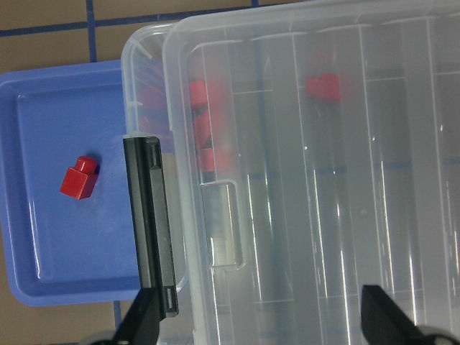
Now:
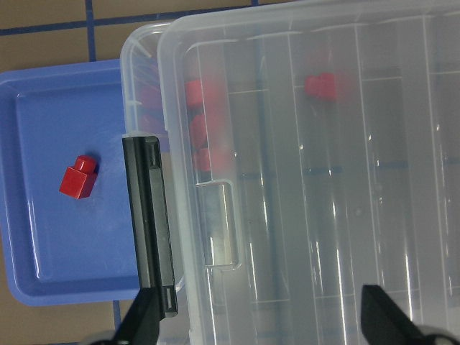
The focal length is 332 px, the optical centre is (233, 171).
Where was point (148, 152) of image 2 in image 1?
[149, 152]
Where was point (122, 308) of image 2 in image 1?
[122, 308]
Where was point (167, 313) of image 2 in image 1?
[167, 313]
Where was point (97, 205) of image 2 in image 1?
[98, 206]
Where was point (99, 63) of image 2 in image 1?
[100, 64]
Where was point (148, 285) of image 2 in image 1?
[149, 285]
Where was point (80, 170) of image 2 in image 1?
[81, 171]
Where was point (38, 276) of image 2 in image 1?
[39, 276]
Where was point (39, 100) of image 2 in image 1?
[40, 101]
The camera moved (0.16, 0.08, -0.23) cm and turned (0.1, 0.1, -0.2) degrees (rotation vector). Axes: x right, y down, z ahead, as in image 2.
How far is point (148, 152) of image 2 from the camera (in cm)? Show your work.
In image 1: (149, 152)
Lens distortion: small
Without the rotation = (149, 152) rotated by (-0.1, -0.1, 0.2) degrees = (148, 152)
Shift in x = 148 - 148 = 0 px, too small to triangulate
Depth by eye ≈ 30.2 cm
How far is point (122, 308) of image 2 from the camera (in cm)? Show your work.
In image 1: (122, 308)
Lens distortion: small
Without the rotation = (122, 308) rotated by (-0.1, -0.1, 0.2) degrees = (121, 308)
Shift in x = 121 - 122 = -1 px, too small to triangulate
Depth by eye ≈ 49.6 cm
